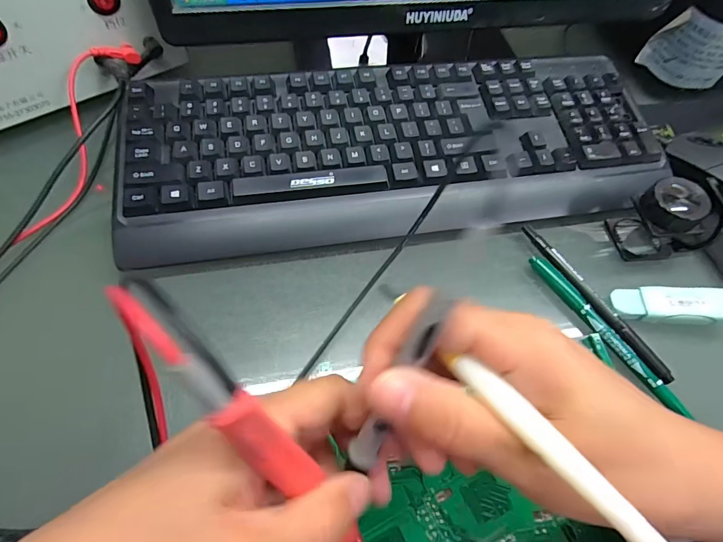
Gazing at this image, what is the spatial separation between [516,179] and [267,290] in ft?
0.695

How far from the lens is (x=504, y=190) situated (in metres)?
0.319

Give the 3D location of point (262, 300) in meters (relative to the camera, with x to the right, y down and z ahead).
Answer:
(-0.069, 0.020, 0.279)

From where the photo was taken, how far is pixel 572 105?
34.8 cm

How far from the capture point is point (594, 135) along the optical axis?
0.338 metres

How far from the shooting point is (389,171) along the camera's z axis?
0.994 ft

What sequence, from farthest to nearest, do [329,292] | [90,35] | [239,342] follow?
[90,35], [329,292], [239,342]

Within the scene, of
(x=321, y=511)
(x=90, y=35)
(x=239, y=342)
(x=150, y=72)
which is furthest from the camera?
(x=150, y=72)

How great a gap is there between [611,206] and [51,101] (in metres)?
0.470

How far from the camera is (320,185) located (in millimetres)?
293

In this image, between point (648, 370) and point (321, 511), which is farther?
point (648, 370)

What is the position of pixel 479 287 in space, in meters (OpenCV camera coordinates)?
(0.087, 0.012, 0.296)

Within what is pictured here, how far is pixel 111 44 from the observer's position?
1.077 ft

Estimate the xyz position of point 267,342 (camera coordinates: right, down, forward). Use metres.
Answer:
(-0.062, 0.047, 0.263)

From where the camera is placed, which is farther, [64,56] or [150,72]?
[150,72]

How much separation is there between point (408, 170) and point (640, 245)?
0.198 m

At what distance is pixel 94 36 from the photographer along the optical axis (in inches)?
12.52

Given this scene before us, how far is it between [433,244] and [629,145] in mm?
192

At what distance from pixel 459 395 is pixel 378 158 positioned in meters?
0.215

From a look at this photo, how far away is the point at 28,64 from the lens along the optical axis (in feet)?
1.002

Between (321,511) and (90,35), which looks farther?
(90,35)

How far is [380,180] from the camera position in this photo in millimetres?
301

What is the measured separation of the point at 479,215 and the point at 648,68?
28.6 cm
